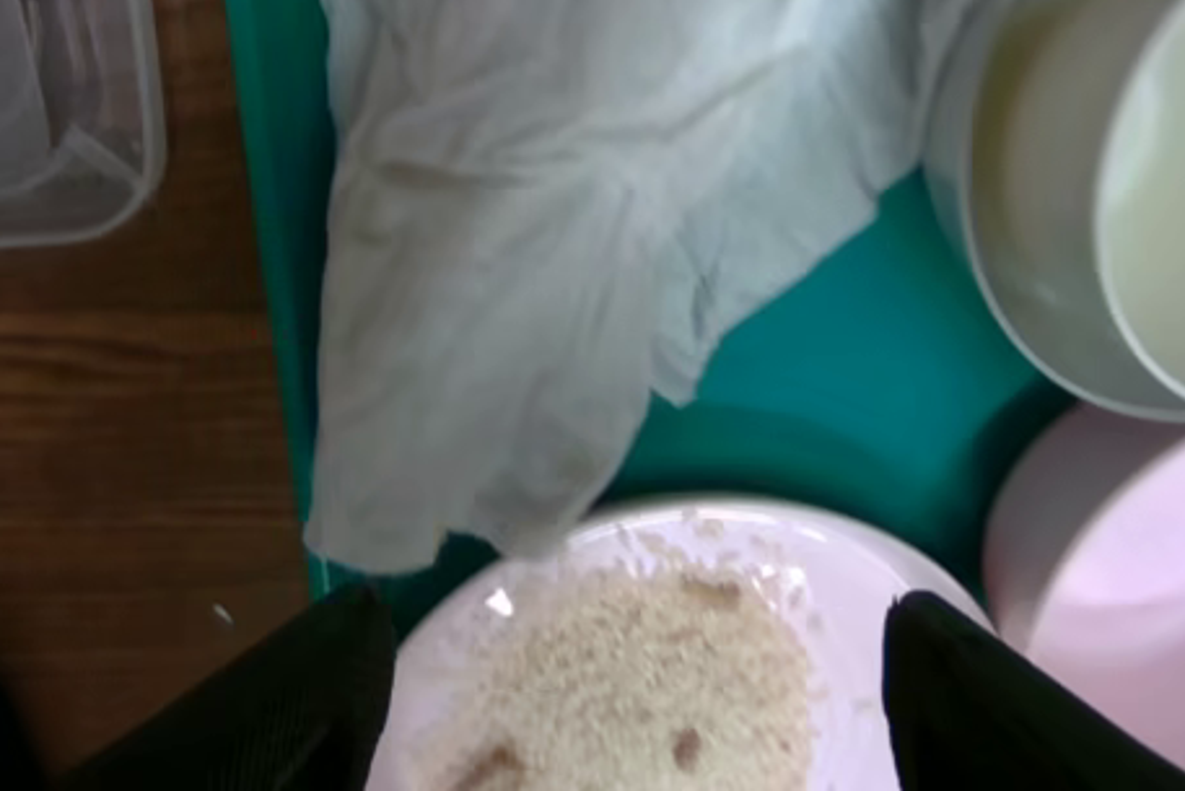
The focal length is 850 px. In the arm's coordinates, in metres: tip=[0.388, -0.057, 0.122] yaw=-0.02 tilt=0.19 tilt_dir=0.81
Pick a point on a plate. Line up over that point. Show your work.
Plate: at (828, 569)
Where the gripper would land: (586, 347)
Error right in the picture ≈ 0.068 m
Error up in the picture ≈ -0.075 m
Picture right, in the arm's axes = (cos(yaw), sin(yaw)) = (cos(-0.02), sin(-0.02)) = (1.000, -0.020)
Picture up, in the arm's axes = (-sin(yaw), cos(yaw)) = (0.020, 1.000)
Move = error right × picture right + error up × picture up = 0.068 × (1.000, -0.020) + (-0.075) × (0.020, 1.000) = (0.067, -0.076) m
Target = tip + move = (0.388, -0.057) + (0.067, -0.076) = (0.455, -0.133) m
Length of the move = √(0.067² + (-0.076)²) = 0.101 m
Already lined up (within 0.02 m)? 0.101 ≥ 0.02, so no
